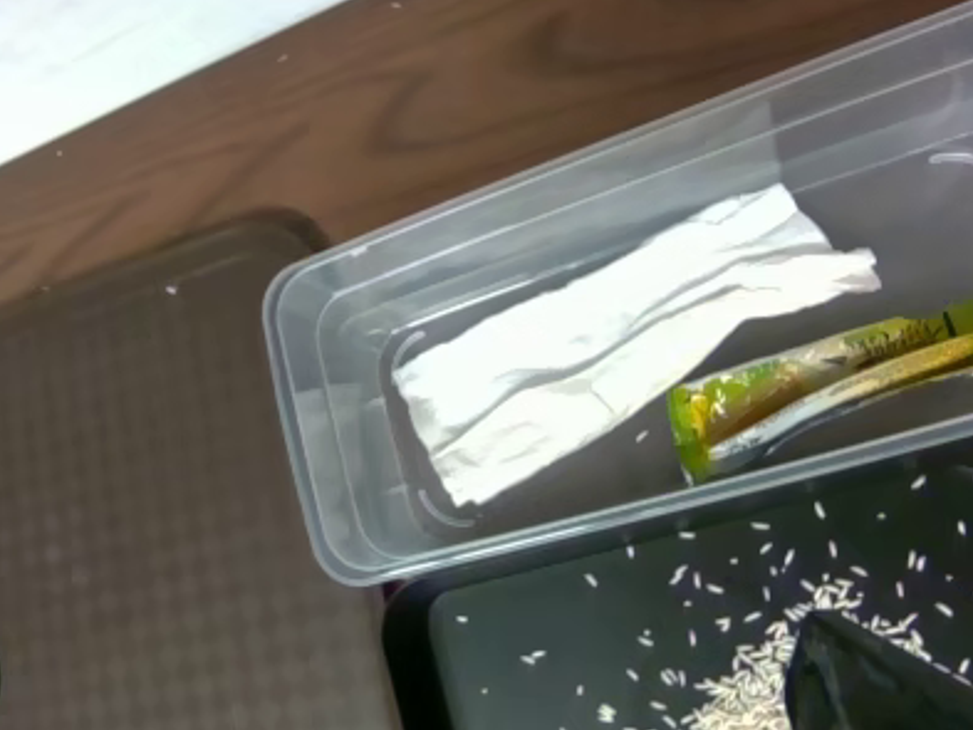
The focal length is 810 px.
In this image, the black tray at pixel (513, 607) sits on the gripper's right.
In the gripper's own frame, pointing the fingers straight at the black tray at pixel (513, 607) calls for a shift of 60 millimeters right and 180 millimeters down.
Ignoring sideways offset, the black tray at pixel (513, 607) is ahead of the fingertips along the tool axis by 228 millimeters.
